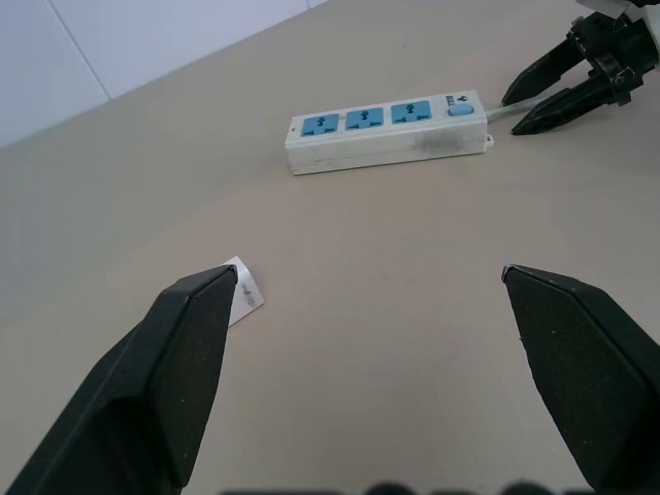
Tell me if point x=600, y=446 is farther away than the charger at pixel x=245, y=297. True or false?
False
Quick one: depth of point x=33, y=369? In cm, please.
27 cm
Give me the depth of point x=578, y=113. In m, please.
0.32 m
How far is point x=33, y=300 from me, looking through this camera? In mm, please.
318 mm
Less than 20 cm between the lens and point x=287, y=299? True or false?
False
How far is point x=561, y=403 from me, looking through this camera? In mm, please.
79 mm
